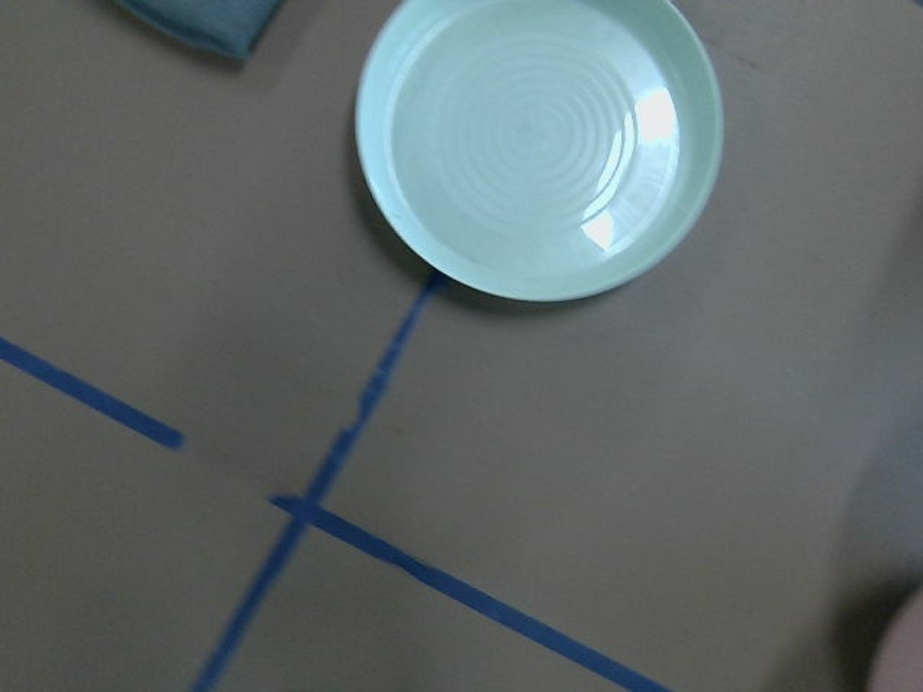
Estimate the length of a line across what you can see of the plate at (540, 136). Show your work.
Actual span ≈ 18.7 cm
Opposite edges: (358, 150), (720, 150)
Span in pixels = 720 − 358 = 362 px
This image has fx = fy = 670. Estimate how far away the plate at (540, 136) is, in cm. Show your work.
Depth = focal length × actual span / span in pixels = 670 × 18.7 / 362 = 34.6 cm
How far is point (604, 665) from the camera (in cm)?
34.0
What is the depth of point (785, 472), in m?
0.350
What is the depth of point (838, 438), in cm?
35.3
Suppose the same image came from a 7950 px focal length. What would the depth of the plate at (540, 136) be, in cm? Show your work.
Depth = focal length × actual span / span in pixels = 7950 × 18.7 / 362 = 410.7 cm
